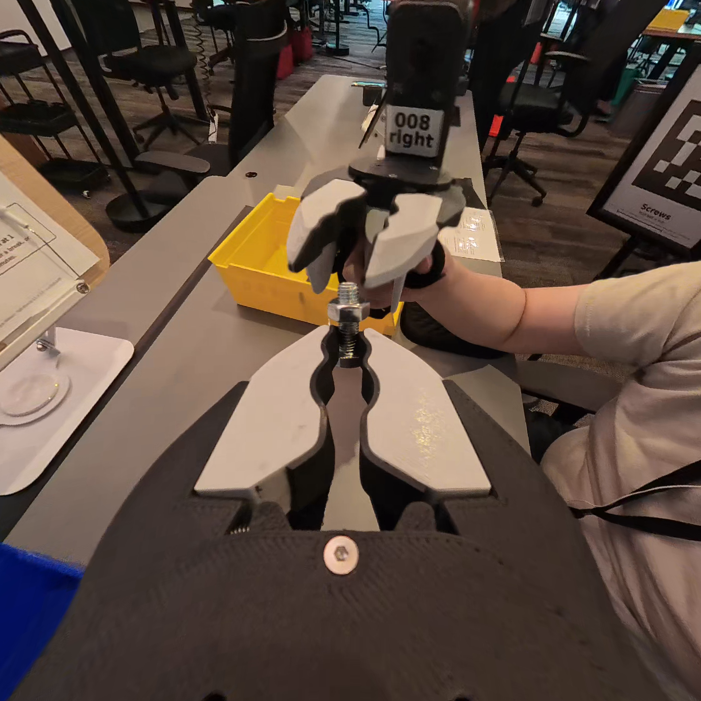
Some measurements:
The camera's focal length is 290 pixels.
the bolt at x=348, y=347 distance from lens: 13.1 centimetres
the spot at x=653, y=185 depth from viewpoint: 63.2 centimetres
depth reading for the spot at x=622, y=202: 68.8 centimetres
